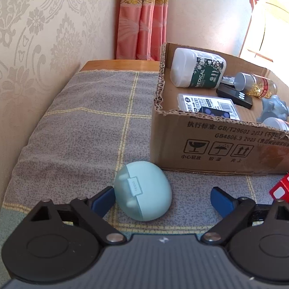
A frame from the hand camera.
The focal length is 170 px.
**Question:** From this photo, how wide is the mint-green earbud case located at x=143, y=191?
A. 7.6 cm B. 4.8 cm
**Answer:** B. 4.8 cm

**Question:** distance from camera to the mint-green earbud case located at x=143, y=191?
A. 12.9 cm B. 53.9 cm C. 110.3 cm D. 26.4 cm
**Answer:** A. 12.9 cm

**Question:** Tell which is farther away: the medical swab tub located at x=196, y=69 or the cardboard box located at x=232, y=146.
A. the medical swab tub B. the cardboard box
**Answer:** A. the medical swab tub

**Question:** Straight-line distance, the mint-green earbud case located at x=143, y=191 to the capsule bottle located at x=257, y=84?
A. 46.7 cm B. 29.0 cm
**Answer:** B. 29.0 cm

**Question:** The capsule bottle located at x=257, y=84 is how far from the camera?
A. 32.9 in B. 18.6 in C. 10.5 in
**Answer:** C. 10.5 in

